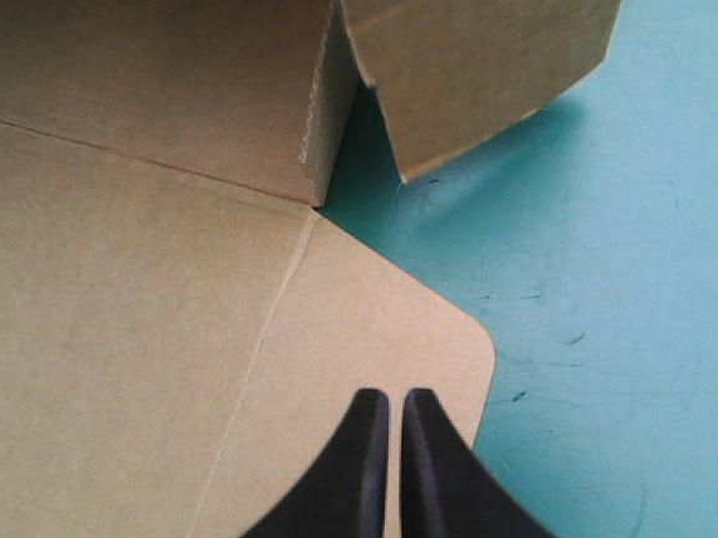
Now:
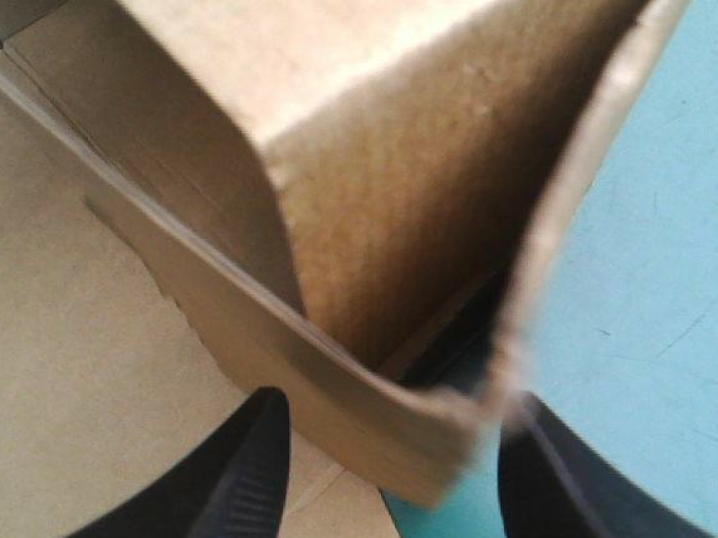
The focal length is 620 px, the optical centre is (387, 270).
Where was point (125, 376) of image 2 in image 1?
[64, 276]
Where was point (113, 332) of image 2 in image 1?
[40, 248]
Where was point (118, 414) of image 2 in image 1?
[72, 305]
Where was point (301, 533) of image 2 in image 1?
[253, 321]
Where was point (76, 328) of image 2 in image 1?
[8, 260]
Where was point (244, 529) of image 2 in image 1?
on the gripper
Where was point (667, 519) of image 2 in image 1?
on the gripper
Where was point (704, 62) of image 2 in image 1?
out of view
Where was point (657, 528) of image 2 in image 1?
on the gripper
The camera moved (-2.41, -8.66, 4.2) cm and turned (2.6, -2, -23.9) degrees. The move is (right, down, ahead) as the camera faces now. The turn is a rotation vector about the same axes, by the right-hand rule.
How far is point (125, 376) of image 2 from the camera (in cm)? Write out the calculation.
Match in image 1: (64, 276)
Lens distortion: small
With the camera's turn undone = (64, 276) rotated by (-2.6, 2, 23.9) degrees = (110, 179)
Parallax in y = 179 - 376 = -197 px
Pixels from centre = 179 - 270 = -91 px
Depth = (focal length × move down - pixels from centre × move ahead) / parallax = (620 × (-8.66) - (-91) × 4.2) / (-197) = (-5369.2 - (-382.2)) / (-197) = -4987 / (-197) = 25.3 cm
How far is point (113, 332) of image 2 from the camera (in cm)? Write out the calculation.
Match in image 1: (40, 248)
Lens distortion: small
With the camera's turn undone = (40, 248) rotated by (-2.6, 2, 23.9) degrees = (101, 144)
Parallax in y = 144 - 332 = -188 px
Pixels from centre = 144 - 270 = -126 px
Depth = (focal length × move down - pixels from centre × move ahead) / parallax = (620 × (-8.66) - (-126) × 4.2) / (-188) = (-5369.2 - (-529.2)) / (-188) = -4840 / (-188) = 25.7 cm
